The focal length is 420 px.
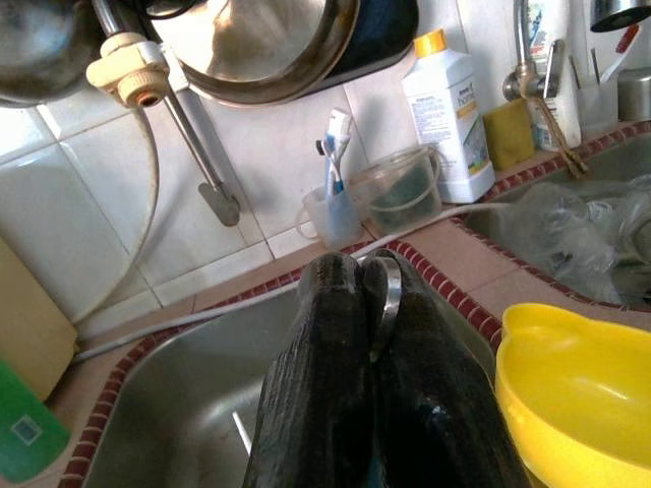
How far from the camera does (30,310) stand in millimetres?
513

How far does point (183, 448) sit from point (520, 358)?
0.476 meters

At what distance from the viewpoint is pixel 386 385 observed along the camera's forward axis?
0.213ft

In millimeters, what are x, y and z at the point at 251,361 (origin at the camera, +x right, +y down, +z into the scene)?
(-110, 176, 594)

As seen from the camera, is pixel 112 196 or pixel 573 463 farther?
pixel 112 196

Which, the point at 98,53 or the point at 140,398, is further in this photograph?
the point at 140,398

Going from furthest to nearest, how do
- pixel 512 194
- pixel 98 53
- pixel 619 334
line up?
pixel 512 194 > pixel 98 53 > pixel 619 334

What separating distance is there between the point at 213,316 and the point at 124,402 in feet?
0.475

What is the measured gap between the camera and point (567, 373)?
0.778ft

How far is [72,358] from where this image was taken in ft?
1.842

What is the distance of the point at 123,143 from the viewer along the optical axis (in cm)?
54.2

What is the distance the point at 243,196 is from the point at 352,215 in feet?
0.531

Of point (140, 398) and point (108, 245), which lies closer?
point (140, 398)

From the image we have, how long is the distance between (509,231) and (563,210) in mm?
97

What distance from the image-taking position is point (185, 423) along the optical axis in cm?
55.6

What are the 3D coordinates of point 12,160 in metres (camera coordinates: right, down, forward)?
(-0.405, -0.103, 0.525)

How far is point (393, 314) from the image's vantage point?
7.2 cm

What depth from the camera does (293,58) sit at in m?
0.481

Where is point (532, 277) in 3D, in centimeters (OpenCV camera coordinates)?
(19.6, 3.5, 38.9)

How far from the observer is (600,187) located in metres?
0.600

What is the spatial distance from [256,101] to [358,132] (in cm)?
15.7

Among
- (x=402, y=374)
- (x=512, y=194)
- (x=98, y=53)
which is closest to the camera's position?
(x=402, y=374)

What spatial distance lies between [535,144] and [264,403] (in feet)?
2.333
